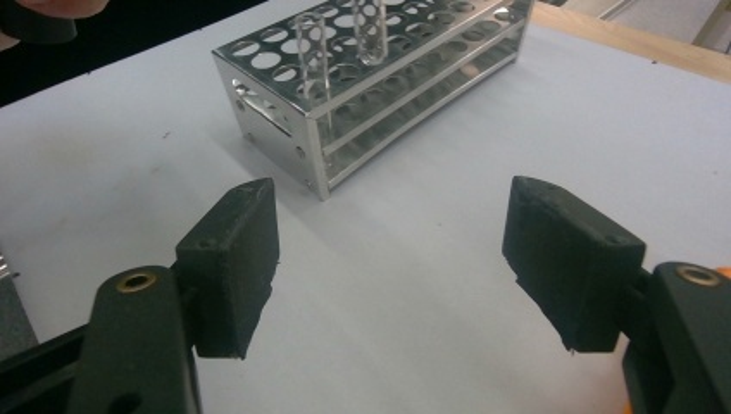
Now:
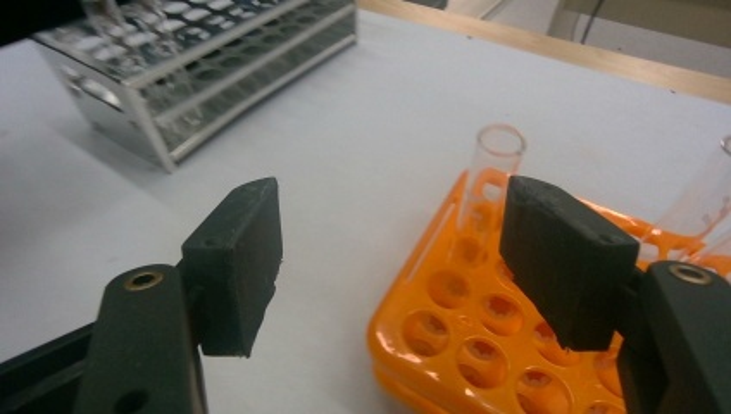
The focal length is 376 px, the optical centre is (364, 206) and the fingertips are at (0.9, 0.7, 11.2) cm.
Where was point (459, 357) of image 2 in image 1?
out of view
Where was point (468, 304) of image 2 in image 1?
out of view
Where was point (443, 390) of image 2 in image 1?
out of view
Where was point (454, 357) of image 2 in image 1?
out of view
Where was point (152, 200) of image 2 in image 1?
[305, 229]
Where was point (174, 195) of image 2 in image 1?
[328, 228]
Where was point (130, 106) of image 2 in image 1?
[304, 134]
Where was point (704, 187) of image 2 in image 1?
out of view
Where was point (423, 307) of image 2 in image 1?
out of view
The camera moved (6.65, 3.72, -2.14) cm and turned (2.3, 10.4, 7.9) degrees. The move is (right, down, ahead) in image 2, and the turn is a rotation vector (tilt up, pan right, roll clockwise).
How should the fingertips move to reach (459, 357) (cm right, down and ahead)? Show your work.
Same point in image 1: out of view, so can't triangulate
Depth: about 14.0 cm
Right of the camera = (x - centre x) * depth / focal length = (459 - 364) * 14.0 / 376 = 3.5 cm
Down from the camera = (y - centre y) * depth / focal length = (357 - 206) * 14.0 / 376 = 5.6 cm
From the fingertips = (right, down, depth) - fingertips = (3.5, 5.6, 14.0) - (0.9, 0.7, 11.2) = (2.6, 4.9, 2.8) cm
Would closing now pinch that exact spot? no
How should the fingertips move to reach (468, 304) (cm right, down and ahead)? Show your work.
Same point in image 1: out of view, so can't triangulate
Depth: about 15.3 cm
Right of the camera = (x - centre x) * depth / focal length = (468 - 364) * 15.3 / 376 = 4.2 cm
Down from the camera = (y - centre y) * depth / focal length = (304 - 206) * 15.3 / 376 = 4.0 cm
From the fingertips = (right, down, depth) - fingertips = (4.2, 4.0, 15.3) - (0.9, 0.7, 11.2) = (3.3, 3.3, 4.1) cm
Would closing now pinch that exact spot? no
